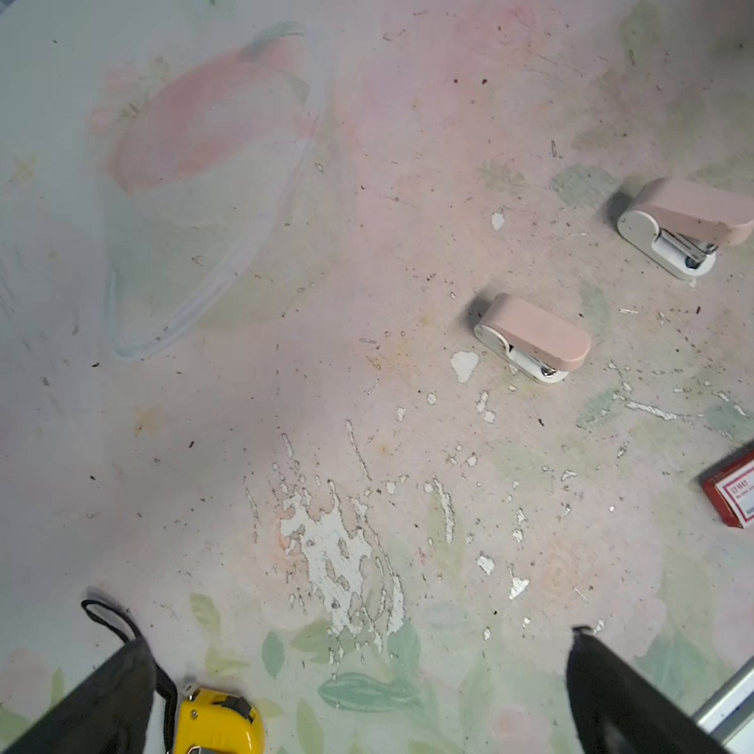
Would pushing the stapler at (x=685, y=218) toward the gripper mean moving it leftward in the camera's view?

Yes

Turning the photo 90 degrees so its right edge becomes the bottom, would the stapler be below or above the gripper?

Below

